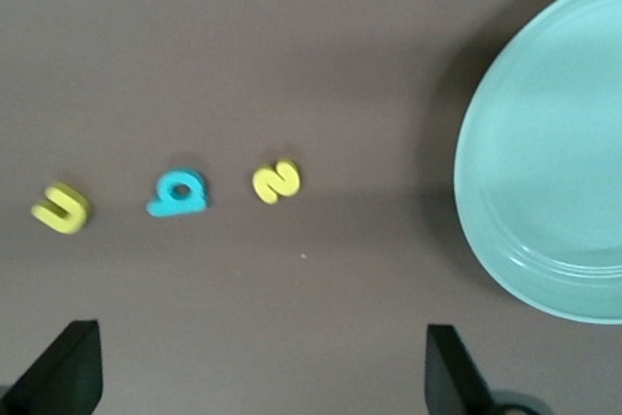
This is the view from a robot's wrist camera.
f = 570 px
How far are the pincers' tips from the pale mint-green plate at [612, 162]? Report lengths in centimetres.
=> about 23.4 cm
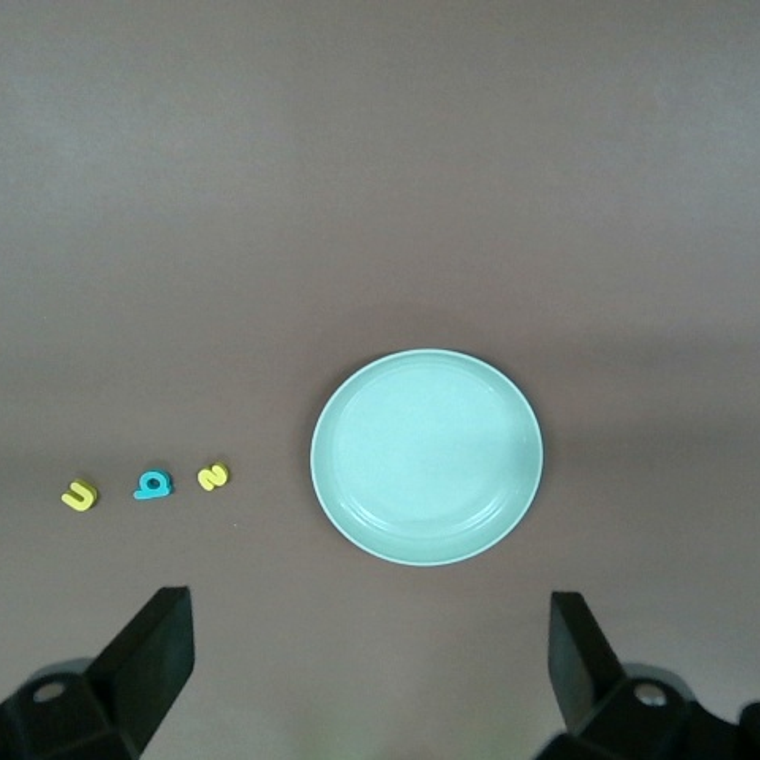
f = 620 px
How far are the pincers' tips from the pale mint-green plate at [425, 444]? Report lengths in centimetres.
=> about 38.0 cm
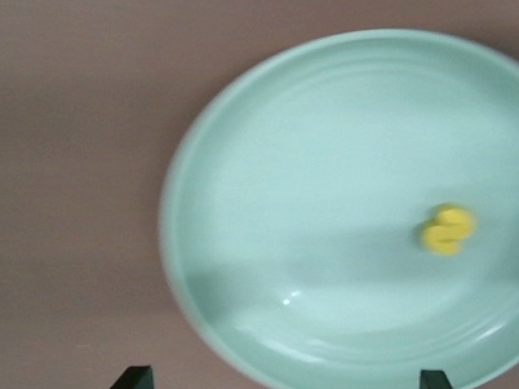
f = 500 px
How far are the pincers' tips from the pale mint-green plate at [307, 180]? Report lengths in centimetres.
=> about 10.5 cm
